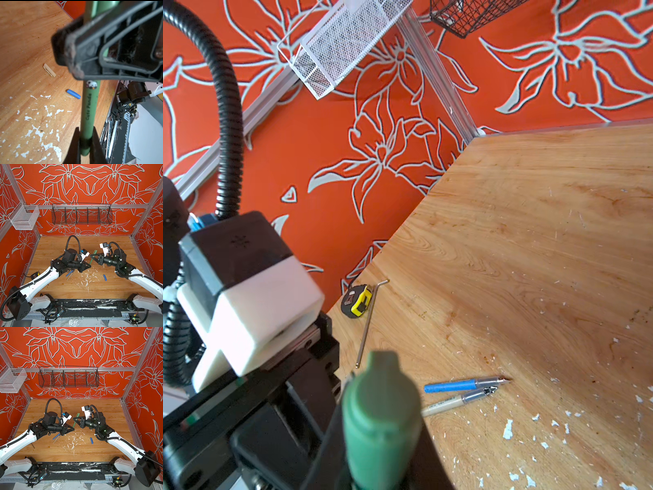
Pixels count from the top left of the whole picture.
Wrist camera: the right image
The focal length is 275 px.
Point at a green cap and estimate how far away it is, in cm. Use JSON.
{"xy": [380, 423], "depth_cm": 6.2}
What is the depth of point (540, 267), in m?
0.41
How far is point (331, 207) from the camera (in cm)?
71.4
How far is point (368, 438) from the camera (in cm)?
6.1
